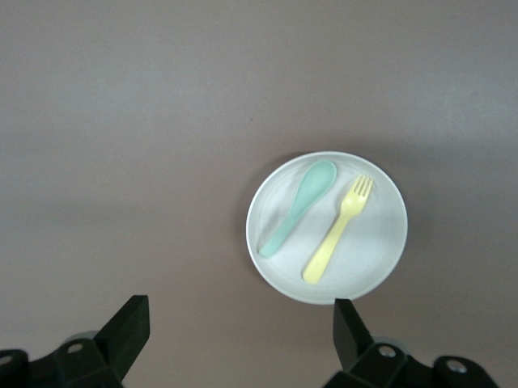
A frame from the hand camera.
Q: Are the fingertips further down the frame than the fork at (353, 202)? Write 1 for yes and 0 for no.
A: 1
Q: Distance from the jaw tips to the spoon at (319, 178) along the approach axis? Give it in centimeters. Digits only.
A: 22.7
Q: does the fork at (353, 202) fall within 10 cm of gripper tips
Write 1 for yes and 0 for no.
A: 0
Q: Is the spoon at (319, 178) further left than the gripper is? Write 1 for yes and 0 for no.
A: 0
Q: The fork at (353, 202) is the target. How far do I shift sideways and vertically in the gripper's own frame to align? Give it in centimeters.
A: right by 12.4; up by 3.6
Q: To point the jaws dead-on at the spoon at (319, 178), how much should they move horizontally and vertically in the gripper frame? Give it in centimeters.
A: right by 8.1; up by 6.6
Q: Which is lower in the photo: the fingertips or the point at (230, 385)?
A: the point at (230, 385)
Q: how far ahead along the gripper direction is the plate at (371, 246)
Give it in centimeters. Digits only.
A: 25.0
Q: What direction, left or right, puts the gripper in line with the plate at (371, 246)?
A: right
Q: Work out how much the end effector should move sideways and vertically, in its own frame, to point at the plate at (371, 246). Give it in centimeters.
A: right by 15.5; down by 2.4
